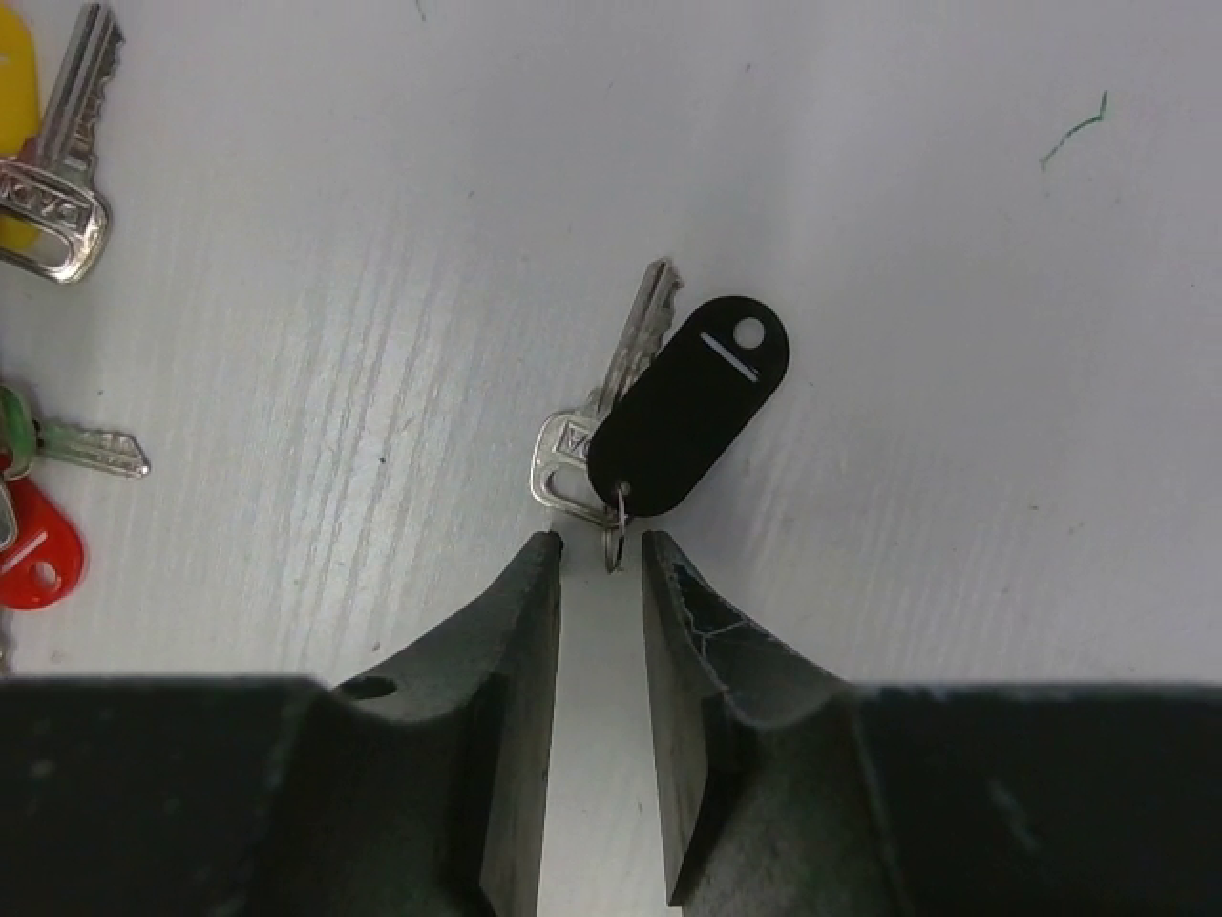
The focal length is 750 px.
Input: In a copy of this image mirrored top-to-bottom, is the silver key at <48, 191> to the left or right of the black-tagged key at <718, 371>?
Output: Left.
Input: Suppose a tracker confused the two and placed the silver key at <48, 191> at the black-tagged key at <718, 371>'s location. In the image, is its error toward the right or left?
Output: Right.
Input: Which of the black-tagged key at <718, 371> or the silver key at <48, 191> leaves more empty space between itself and the top of the image?
Output: The black-tagged key.
Input: Tearing strips off a print of this image starting at its bottom, which of the black-tagged key at <718, 371> or the silver key at <48, 191> is torn away first?
Output: The black-tagged key.
